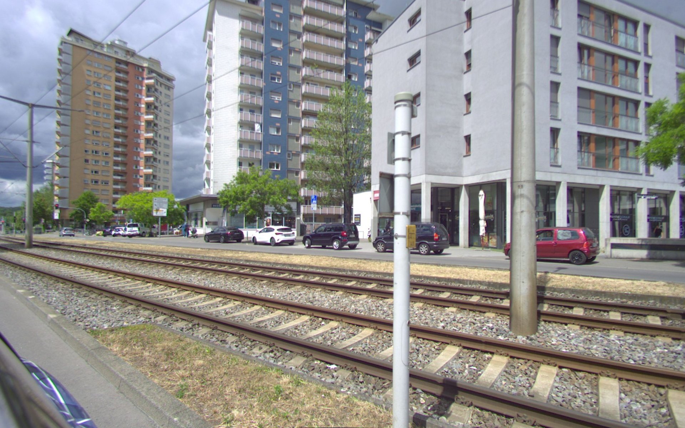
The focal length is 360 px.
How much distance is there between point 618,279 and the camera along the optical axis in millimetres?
9148

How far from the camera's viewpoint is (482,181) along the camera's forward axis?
2245cm

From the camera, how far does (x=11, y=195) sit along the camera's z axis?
45.5 metres

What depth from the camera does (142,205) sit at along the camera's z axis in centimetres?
4570

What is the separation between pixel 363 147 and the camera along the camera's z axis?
4357 cm

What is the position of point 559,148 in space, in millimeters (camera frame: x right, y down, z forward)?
(13699, -3881, 21943)

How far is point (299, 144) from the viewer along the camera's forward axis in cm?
5859

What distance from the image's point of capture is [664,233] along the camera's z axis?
27.0 metres

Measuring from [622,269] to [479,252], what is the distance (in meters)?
9.25

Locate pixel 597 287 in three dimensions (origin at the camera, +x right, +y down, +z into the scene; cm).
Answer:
(596, 166, 815)

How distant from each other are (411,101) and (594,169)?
26.1 metres

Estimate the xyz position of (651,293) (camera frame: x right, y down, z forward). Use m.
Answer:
(6.47, 1.62, 7.33)

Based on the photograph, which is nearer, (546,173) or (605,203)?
(546,173)

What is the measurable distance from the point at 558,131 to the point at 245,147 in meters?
44.7

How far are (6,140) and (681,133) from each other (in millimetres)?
35437

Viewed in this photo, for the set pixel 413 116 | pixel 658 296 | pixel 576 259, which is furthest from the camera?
pixel 576 259

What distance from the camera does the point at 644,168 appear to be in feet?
81.1

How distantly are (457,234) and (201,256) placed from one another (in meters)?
18.5

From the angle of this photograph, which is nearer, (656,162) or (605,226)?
(605,226)

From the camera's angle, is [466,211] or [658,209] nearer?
[466,211]

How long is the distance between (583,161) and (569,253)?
39.9ft

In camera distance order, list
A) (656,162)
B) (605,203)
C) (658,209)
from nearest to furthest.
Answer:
(605,203) → (656,162) → (658,209)

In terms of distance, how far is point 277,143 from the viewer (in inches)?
2237
